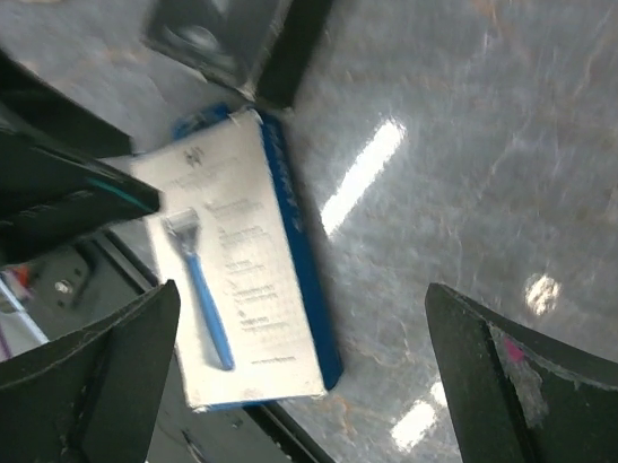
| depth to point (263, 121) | 0.290m |
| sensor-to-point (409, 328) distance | 0.290m |
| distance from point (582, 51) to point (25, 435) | 0.290m |
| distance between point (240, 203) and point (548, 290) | 0.197m |
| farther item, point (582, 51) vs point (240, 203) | point (240, 203) |
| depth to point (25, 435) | 0.068m |
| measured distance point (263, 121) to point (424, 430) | 0.230m |
